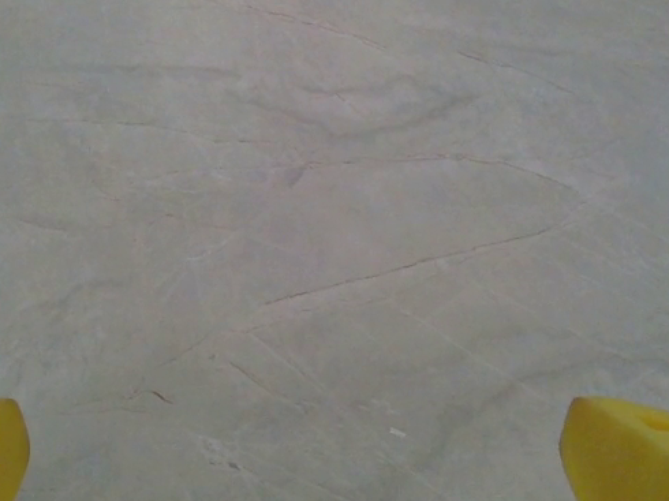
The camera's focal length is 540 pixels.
Q: Find the depth of the spot at pixel [651, 497]. Use millimetres.
A: It's 77 millimeters away.
Q: Which one is deeper in the image, the spot at pixel [272, 351] or the spot at pixel [572, 43]?
A: I'd go with the spot at pixel [572, 43].
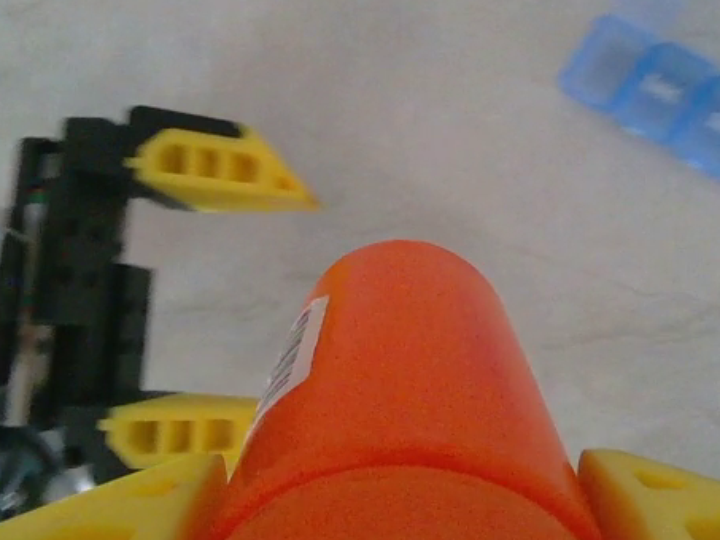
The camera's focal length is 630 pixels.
Q: Find the depth of the spot at pixel [161, 307]. Use millimetres.
A: It's 407 millimeters away.
Q: Which one is deeper in the image, the spot at pixel [622, 470] or the spot at pixel [421, 23]?
A: I'd go with the spot at pixel [421, 23].
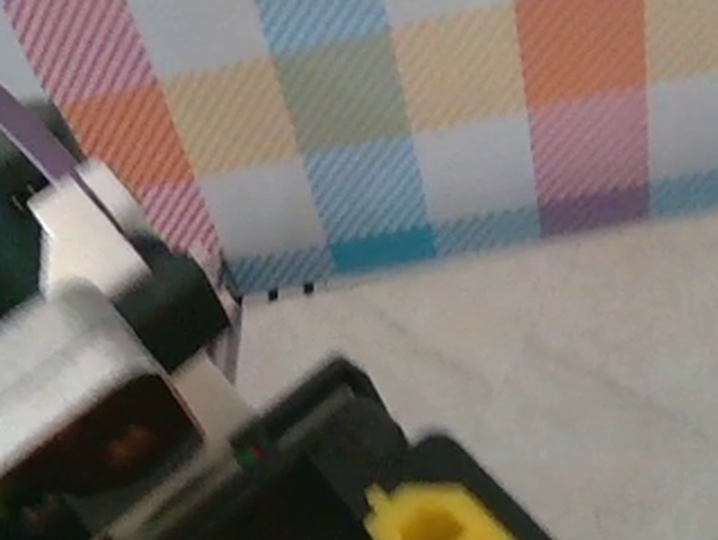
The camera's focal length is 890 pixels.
Q: Find the depth of the spot at pixel [10, 430]. Use millimetres.
A: It's 128 millimeters away.
Q: Which one is deeper in the image, the spot at pixel [37, 247] or the spot at pixel [543, 373]?
A: I'd go with the spot at pixel [543, 373].
